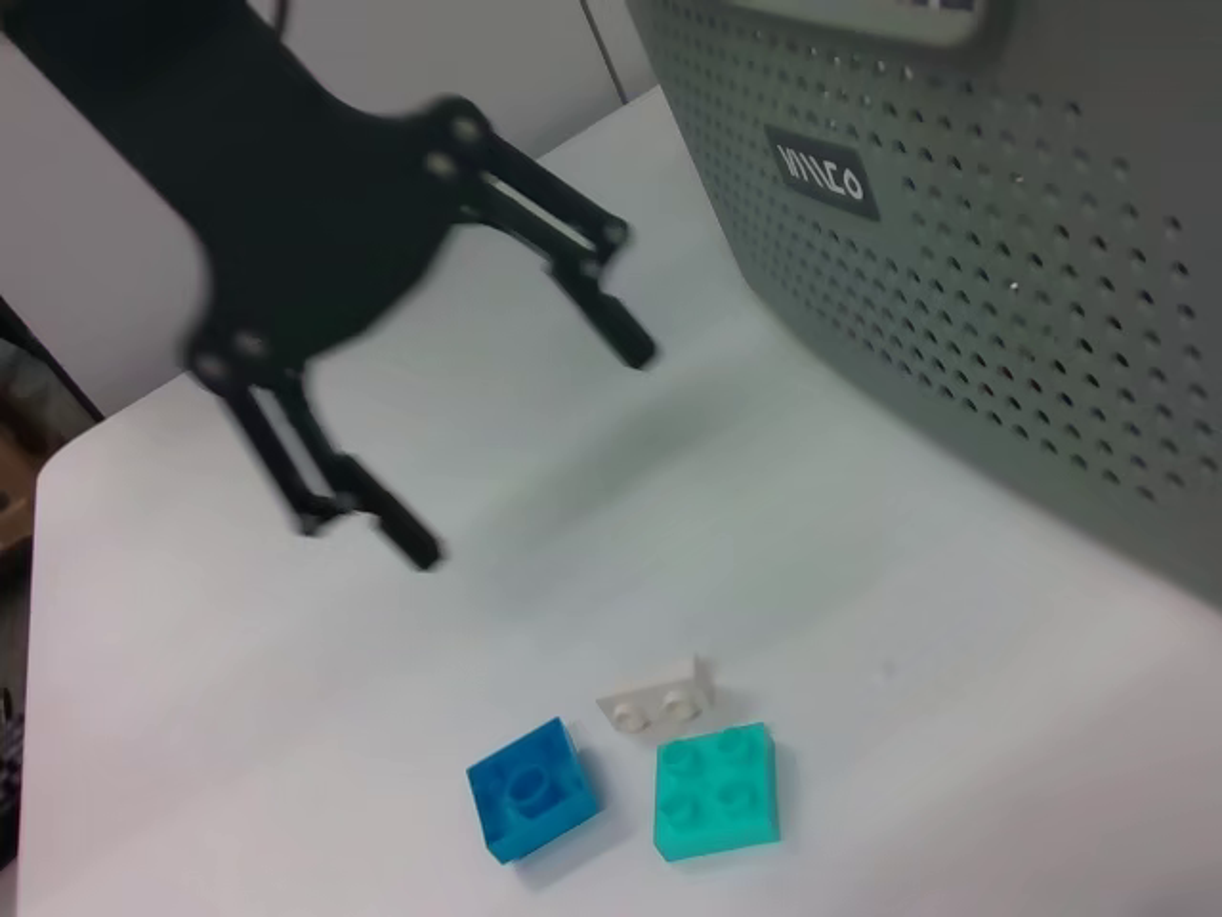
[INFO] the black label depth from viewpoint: 0.329 m
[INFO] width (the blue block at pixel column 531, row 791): 0.032 m
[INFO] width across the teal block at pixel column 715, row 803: 0.032 m
